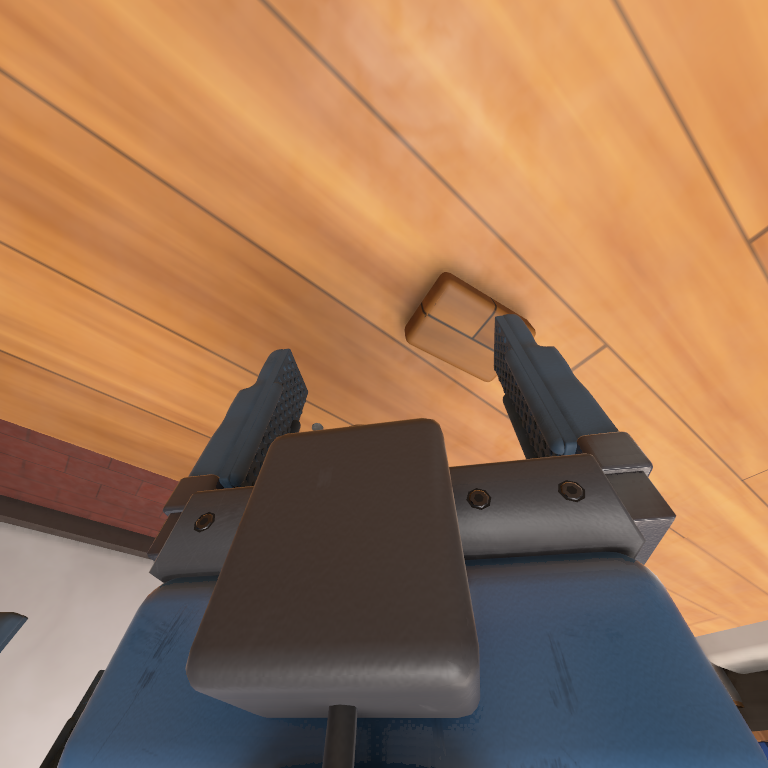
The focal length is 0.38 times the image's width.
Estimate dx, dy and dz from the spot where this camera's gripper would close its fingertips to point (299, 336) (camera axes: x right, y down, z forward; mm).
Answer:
(-77, -28, 122)

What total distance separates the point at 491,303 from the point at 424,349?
60mm

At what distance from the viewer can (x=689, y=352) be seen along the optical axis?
294 mm

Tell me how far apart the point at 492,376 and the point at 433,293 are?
91 millimetres

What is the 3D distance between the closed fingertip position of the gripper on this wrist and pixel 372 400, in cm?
17.2

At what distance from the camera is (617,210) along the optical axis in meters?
0.222

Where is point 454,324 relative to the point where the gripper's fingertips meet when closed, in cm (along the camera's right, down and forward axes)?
(4.9, -3.2, 8.9)

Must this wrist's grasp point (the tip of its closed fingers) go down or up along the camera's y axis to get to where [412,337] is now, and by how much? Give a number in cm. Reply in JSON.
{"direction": "up", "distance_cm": 2.3}

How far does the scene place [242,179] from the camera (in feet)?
0.685

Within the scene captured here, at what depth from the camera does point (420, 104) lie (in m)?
0.187

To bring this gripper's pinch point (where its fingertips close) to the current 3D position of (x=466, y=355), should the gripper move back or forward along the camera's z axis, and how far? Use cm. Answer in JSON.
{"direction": "forward", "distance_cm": 10.6}

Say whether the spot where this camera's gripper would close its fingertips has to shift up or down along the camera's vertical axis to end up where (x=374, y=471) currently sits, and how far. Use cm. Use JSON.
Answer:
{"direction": "down", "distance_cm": 2.6}

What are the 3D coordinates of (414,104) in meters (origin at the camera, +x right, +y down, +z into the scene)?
(0.018, -0.161, 0.187)

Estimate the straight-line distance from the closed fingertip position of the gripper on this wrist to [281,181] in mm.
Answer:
147

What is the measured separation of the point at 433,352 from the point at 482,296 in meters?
0.056

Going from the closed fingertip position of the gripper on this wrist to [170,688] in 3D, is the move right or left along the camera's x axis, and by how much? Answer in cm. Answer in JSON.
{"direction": "left", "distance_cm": 3.7}

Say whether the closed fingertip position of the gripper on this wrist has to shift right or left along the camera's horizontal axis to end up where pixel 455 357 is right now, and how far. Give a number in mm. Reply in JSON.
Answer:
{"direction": "right", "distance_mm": 54}

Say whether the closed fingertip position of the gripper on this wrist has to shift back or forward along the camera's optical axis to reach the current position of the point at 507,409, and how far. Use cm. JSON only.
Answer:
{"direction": "back", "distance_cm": 2.7}

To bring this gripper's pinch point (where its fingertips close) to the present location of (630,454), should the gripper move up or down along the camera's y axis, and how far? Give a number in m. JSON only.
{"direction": "down", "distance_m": 0.030}

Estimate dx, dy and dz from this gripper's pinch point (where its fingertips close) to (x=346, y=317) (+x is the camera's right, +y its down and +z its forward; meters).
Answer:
(-0.036, -0.042, 0.112)
